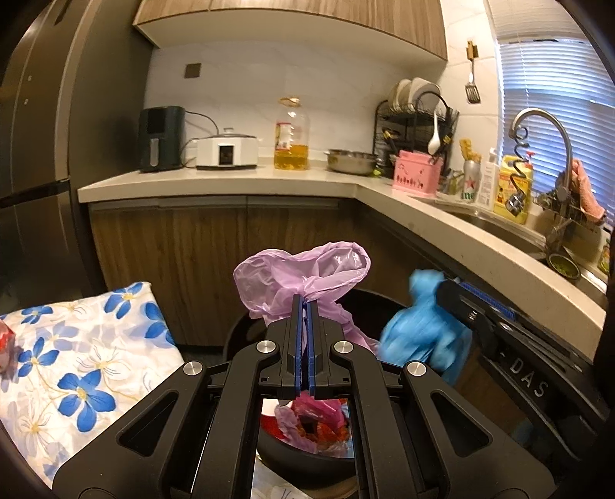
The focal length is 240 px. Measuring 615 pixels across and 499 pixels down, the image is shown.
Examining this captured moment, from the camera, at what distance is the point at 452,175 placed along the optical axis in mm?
865

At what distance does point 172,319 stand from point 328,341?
0.94m

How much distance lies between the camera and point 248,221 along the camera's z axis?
2.344 ft

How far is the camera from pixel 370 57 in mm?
1002

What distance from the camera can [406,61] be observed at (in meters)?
0.94

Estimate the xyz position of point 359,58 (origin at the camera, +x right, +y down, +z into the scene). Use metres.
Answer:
(0.313, -1.077, 1.009)

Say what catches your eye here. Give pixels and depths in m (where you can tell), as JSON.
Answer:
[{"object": "red wrapper", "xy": [4, 346]}, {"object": "crumpled purple plastic bag", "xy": [304, 269], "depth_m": 0.131}, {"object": "blue bag", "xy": [415, 334]}, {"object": "blue-flowered cloth", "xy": [77, 365]}]

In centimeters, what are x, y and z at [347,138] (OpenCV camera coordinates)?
(23.6, -59.2, 120.5)

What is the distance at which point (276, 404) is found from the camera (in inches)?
9.60

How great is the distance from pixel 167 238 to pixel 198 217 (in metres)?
0.14

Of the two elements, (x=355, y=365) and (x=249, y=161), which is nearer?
(x=355, y=365)

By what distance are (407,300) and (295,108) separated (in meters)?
0.89

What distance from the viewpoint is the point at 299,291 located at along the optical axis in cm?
12.0

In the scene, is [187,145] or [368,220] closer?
[368,220]

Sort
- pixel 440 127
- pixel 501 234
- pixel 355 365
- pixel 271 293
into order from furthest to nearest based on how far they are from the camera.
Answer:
pixel 440 127, pixel 501 234, pixel 271 293, pixel 355 365

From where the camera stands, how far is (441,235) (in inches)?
13.99

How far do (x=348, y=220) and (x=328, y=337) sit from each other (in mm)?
720

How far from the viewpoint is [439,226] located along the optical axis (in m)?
0.36
